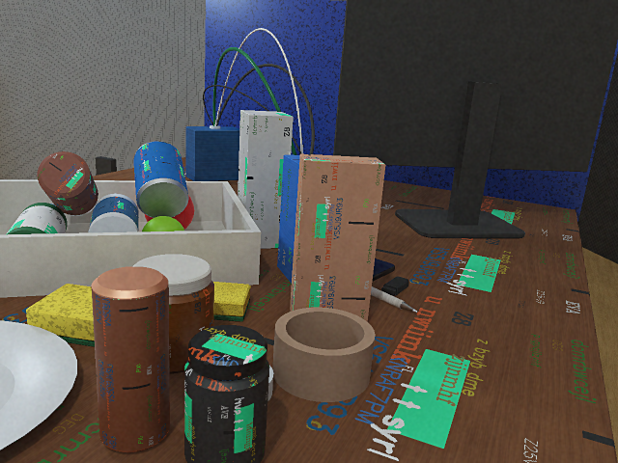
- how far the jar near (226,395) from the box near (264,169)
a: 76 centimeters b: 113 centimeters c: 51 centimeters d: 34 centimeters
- c: 51 centimeters
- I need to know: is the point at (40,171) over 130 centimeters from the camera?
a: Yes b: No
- b: No
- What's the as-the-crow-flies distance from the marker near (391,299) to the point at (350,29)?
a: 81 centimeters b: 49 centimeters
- b: 49 centimeters
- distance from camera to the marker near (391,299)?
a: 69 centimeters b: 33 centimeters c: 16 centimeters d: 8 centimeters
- a: 69 centimeters
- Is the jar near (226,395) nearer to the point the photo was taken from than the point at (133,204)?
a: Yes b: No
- a: Yes
